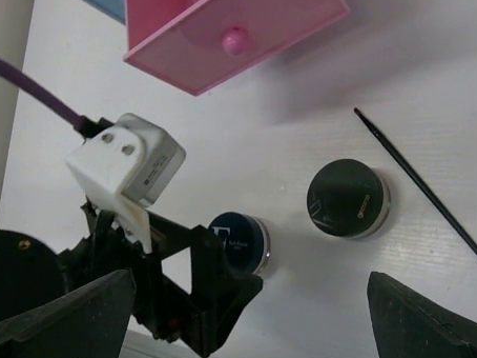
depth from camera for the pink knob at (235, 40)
280 millimeters
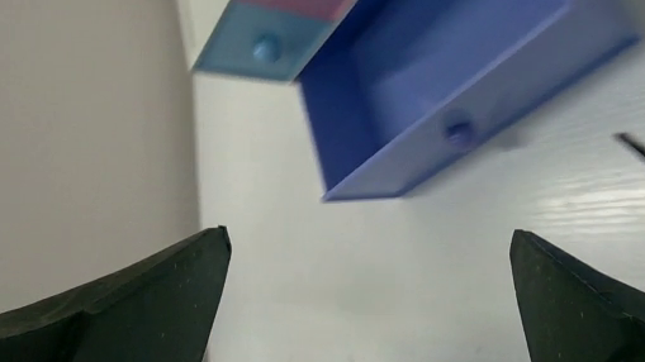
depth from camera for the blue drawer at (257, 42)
345 millimeters
